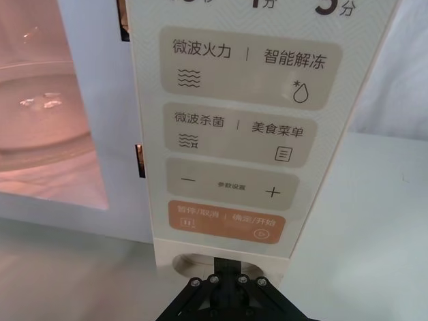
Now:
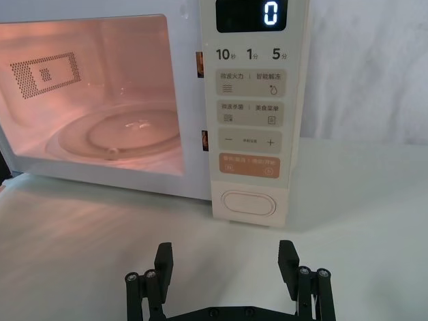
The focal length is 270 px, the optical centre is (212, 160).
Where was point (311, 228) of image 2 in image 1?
[305, 285]
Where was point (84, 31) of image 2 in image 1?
out of view
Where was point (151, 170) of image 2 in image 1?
[52, 197]
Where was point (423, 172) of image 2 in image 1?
[425, 180]
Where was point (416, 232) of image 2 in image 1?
out of view
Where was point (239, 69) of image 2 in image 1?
[223, 33]
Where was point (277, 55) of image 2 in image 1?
[331, 4]
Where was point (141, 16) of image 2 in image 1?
out of view
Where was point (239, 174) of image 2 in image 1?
[206, 233]
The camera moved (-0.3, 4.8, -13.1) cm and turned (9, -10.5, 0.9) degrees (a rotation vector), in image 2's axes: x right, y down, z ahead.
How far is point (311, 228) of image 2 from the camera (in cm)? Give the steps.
Same point in image 1: (305, 285)
Lens distortion: small
With the camera's turn undone = (305, 285) rotated by (-9, 10.5, -0.9) degrees = (381, 354)
Parallax in y = 354 - 228 = 126 px
Pixels from centre = 354 - 160 = 194 px
Depth = (focal length * move down - pixels from centre * move ahead) / parallax = (270 * 4.8 - 194 * (-13.1)) / 126 = (1296 - (-2541.4)) / 126 = 3837.4 / 126 = 30.5 cm
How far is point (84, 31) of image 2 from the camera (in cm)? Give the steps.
Same point in image 1: out of view, so can't triangulate
Estimated depth ~ 52.0 cm
